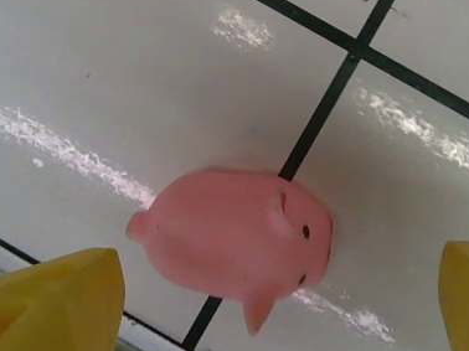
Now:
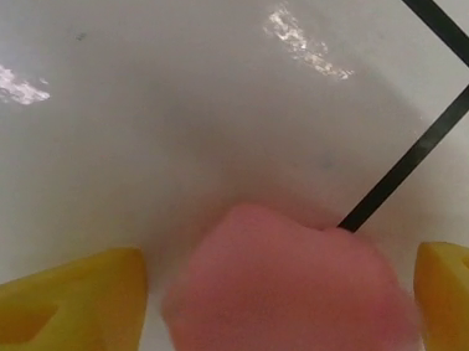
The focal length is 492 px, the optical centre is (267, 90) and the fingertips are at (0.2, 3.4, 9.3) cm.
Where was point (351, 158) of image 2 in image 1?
[272, 126]
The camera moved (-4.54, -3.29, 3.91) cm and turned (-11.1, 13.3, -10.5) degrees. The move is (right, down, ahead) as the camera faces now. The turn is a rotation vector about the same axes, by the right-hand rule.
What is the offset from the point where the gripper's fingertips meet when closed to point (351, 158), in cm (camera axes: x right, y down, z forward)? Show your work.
Match in image 1: (272, 126)
Lens distortion: small
With the camera's turn undone = (272, 126) rotated by (11.1, -13.3, 10.5) degrees = (158, 20)
Shift in x = 158 - 351 = -193 px
Pixels from centre = 158 - 267 = -109 px
Depth = (focal length * move right - pixels from centre * move ahead) / shift = (492 * (-4.54) - (-109) * 3.91) / (-193) = (-2233.68 - (-426.19)) / (-193) = -1807.49 / (-193) = 9.4 cm
Right of the camera = (x - centre x) * depth / focal length = (351 - 267) * 9.4 / 492 = 1.6 cm
Down from the camera = (y - centre y) * depth / focal length = (158 - 90) * 9.4 / 492 = 1.3 cm
Offset = (right, down, depth) - fingertips = (1.6, 1.3, 9.4) - (0.2, 3.4, 9.3) = (1.4, -2.1, 0.1) cm
Between the fingers? no
